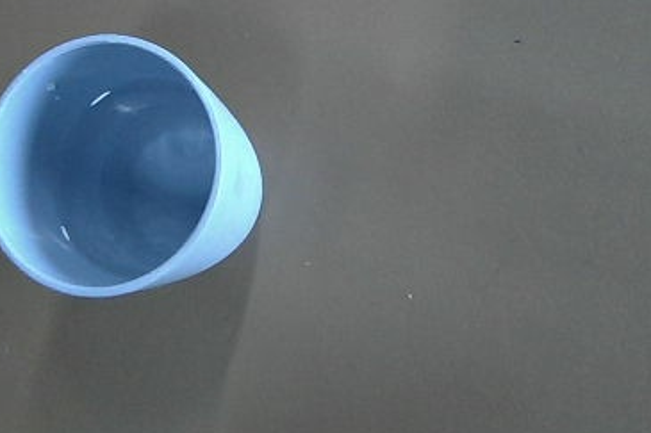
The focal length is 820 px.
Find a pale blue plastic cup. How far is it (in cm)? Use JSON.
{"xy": [120, 177], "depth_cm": 33.0}
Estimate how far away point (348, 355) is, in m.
0.327
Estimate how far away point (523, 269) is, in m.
0.319
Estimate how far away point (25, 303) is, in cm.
35.6
